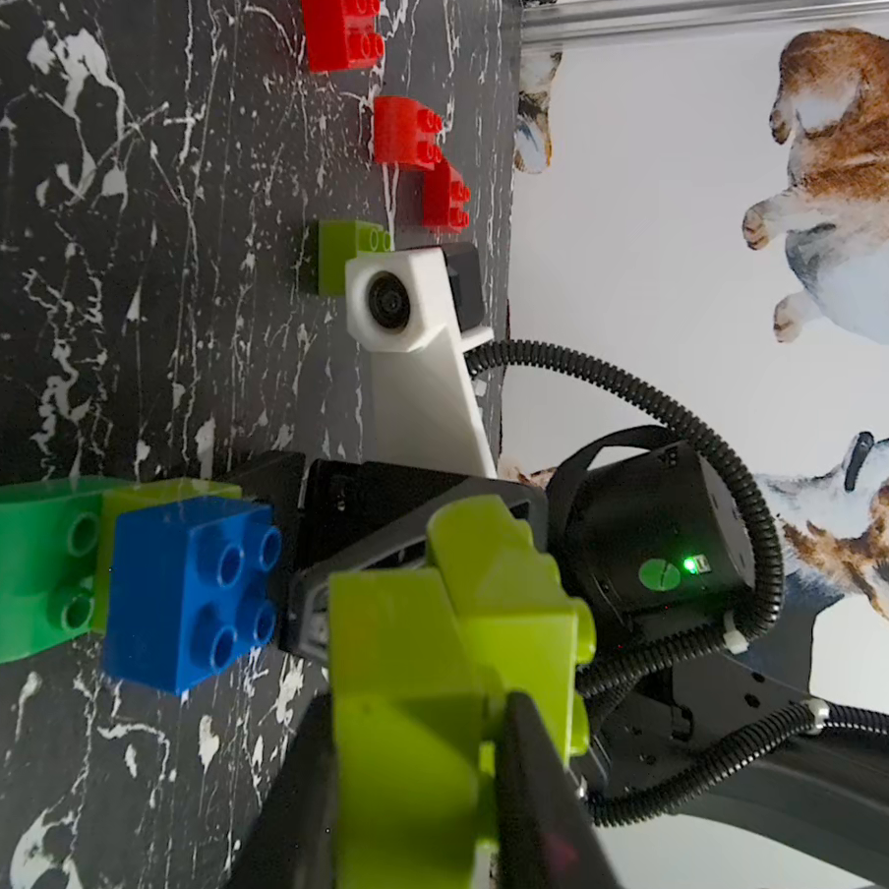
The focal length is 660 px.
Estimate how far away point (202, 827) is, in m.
0.237
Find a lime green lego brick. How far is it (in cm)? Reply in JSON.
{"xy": [403, 674], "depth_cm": 8.6}
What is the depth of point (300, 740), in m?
0.081
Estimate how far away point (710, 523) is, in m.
0.234
